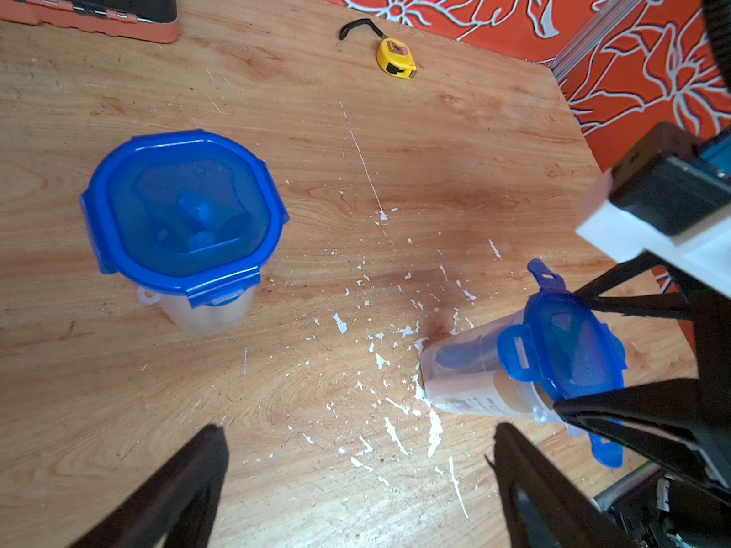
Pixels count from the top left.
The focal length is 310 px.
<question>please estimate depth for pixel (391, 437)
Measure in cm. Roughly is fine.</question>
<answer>30</answer>
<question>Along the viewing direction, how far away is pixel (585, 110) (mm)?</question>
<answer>728</answer>
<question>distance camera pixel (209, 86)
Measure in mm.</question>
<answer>343</answer>
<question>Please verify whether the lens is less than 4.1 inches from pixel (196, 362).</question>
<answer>no</answer>
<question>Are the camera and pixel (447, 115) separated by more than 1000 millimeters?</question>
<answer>no</answer>
